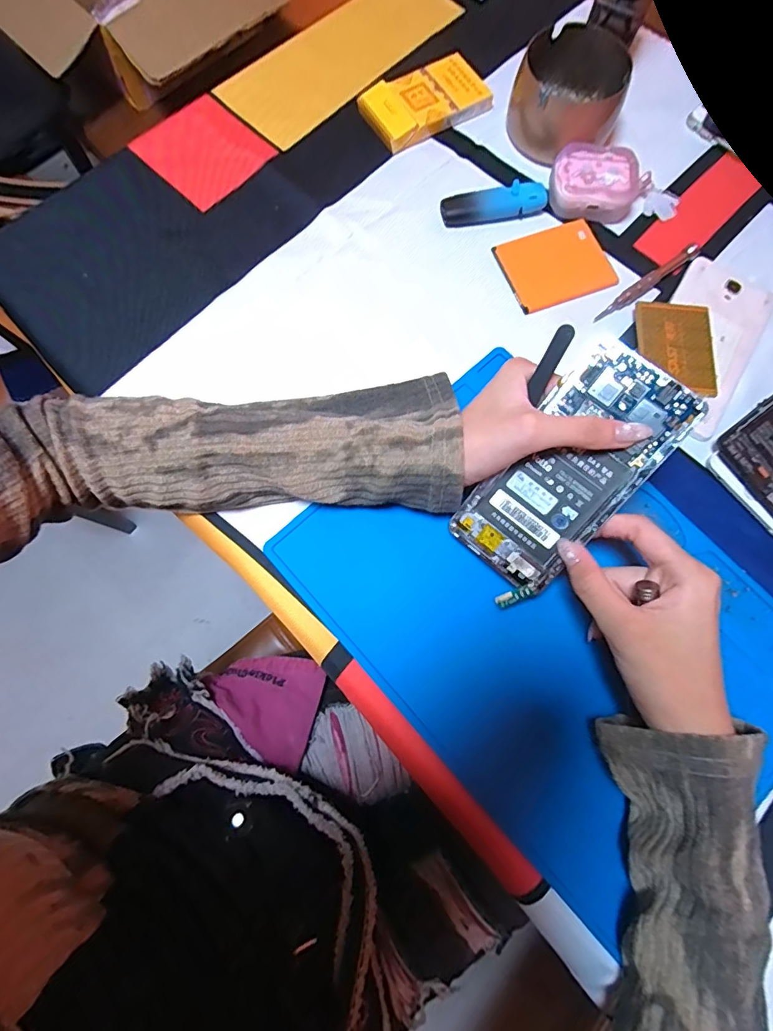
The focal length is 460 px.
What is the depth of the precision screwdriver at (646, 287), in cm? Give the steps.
Edges: (595, 322), (698, 246)
Real span across the line of sight ≈ 10.0 cm
Apparent span = √((698 - 595)² + (322 - 246)²) = 128 px
Distance from the camera = focal length × real span / apparent span = 460 × 10.0 / 128 = 35.9 cm
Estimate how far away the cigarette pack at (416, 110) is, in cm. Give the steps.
Edges: (370, 126), (478, 75)
Real span across the line of sight ≈ 10.2 cm
Apparent span = √((478 - 370)² + (126 - 75)²) = 119 px
Distance from the camera = focal length × real span / apparent span = 460 × 10.2 / 119 = 39.4 cm
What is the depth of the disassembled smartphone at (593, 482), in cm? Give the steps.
Edges: (693, 392), (496, 603)
Real span across the line of sight ≈ 16.8 cm
Apparent span = √((693 - 496)² + (603 - 392)²) = 289 px
Distance from the camera = focal length × real span / apparent span = 460 × 16.8 / 289 = 26.7 cm
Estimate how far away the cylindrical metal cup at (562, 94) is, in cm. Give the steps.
Edges: (550, 28), (550, 166)
Real span across the line of sight ≈ 11.5 cm
Apparent span = 166 - 28 = 138 px
Distance from the camera = focal length × real span / apparent span = 460 × 11.5 / 138 = 38.3 cm
